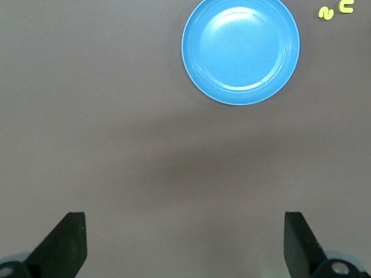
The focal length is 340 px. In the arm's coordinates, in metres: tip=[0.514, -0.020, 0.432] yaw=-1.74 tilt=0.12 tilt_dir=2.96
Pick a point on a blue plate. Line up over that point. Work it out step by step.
Blue plate: pixel (241, 44)
Going straight down, the gripper lands at: (202, 76)
Offset right in the image ≈ 0.068 m
Offset up in the image ≈ 0.052 m
Image right, in the arm's axes = (cos(yaw), sin(yaw)) = (cos(-1.74), sin(-1.74)) = (-0.168, -0.986)
Image up, in the arm's axes = (-sin(yaw), cos(yaw)) = (0.986, -0.168)
Move = offset right × image right + offset up × image up = 0.068 × (-0.168, -0.986) + 0.052 × (0.986, -0.168) = (0.040, -0.076) m
Target = tip + move = (0.514, -0.020) + (0.040, -0.076) = (0.554, -0.096) m
Length of the move = √(0.040² + (-0.076)²) = 0.086 m
Already lined up (within 0.02 m)? 0.086 ≥ 0.02, so no
